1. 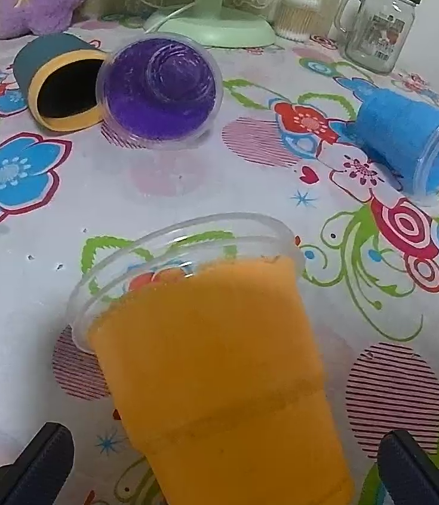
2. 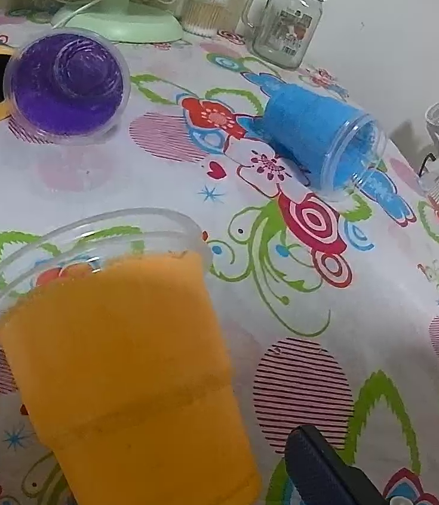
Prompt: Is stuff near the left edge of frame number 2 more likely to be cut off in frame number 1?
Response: no

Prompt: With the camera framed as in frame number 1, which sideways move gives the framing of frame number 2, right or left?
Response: right

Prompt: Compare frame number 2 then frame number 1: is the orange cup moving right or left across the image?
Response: right

